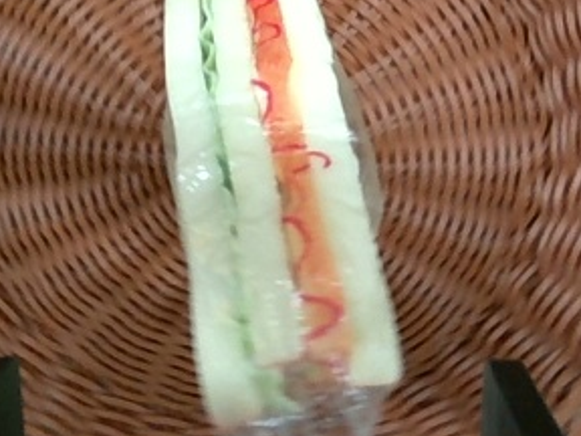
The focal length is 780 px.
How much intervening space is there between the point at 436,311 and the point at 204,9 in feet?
0.480

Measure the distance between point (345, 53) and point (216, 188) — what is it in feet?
0.299

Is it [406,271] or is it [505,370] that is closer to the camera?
[505,370]

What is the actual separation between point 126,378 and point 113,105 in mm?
106

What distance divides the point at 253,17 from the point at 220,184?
5.7 centimetres

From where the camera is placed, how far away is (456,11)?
0.273m

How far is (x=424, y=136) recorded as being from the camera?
283mm

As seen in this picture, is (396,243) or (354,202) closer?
(354,202)

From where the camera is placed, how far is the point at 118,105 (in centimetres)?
28.4

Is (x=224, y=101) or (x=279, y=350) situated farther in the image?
(x=224, y=101)

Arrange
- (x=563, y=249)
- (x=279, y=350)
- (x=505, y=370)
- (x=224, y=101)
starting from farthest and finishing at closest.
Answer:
(x=563, y=249) > (x=224, y=101) > (x=279, y=350) > (x=505, y=370)

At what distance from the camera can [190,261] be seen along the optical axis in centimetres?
20.7

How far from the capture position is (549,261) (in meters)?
0.286

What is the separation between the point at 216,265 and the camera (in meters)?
0.202

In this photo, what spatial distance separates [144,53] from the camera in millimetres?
278

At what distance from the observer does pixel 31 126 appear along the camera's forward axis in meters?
0.288

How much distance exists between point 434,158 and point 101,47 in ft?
0.418

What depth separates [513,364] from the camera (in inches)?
5.70

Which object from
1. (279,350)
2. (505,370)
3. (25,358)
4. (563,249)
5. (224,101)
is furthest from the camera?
(25,358)

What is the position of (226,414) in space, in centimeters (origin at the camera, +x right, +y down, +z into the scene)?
(-1.5, 4.5, 19.0)

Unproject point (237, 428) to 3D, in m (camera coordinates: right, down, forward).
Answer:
(-0.012, 0.048, 0.190)

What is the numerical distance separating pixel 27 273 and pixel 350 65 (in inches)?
5.72

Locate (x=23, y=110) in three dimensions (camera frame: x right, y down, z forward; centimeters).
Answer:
(-9.8, -4.0, 28.7)
